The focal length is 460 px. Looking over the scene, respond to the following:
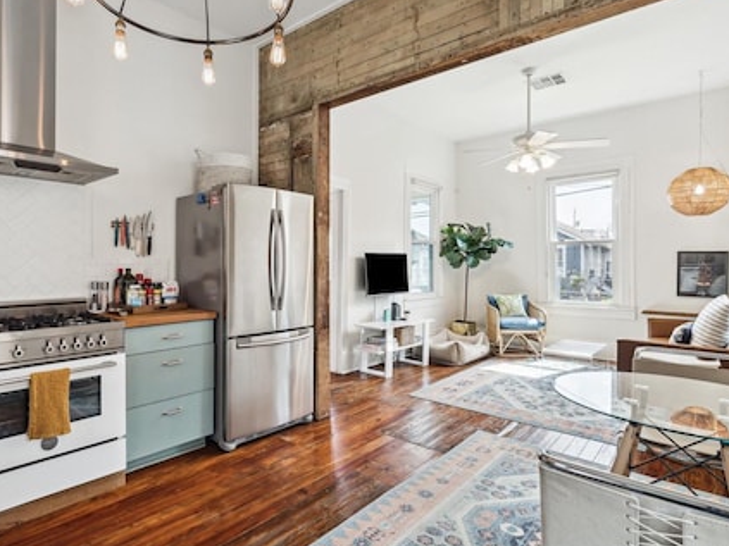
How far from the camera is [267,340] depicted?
129 inches

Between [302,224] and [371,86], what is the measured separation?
1.11 m

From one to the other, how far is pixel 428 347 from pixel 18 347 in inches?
183

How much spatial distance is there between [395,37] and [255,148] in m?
1.56

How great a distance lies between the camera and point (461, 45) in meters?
2.83

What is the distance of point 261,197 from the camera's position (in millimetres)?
3191

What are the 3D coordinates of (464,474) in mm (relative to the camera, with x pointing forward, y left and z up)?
(2917, -570, -1206)

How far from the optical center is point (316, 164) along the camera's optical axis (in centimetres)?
366

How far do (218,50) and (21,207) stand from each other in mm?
2077

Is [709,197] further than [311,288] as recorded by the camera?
Yes

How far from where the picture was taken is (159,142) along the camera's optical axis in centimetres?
331

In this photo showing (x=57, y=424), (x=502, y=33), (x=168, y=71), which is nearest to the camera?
(x=57, y=424)

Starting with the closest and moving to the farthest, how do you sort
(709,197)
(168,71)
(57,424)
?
(57,424) → (168,71) → (709,197)

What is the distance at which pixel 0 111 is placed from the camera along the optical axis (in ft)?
7.75

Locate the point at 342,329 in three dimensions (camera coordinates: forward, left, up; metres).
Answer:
(5.31, 0.29, -0.64)

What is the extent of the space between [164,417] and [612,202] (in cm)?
623

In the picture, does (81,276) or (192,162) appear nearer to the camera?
(81,276)

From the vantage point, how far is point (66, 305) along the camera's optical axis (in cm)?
275

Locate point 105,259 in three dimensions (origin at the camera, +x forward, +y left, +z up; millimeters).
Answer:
(2985, 1806, 97)

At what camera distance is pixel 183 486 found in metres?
2.56

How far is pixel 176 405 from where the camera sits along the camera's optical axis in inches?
112

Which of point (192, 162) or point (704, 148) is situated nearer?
point (192, 162)

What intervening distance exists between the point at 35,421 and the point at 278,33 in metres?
2.13
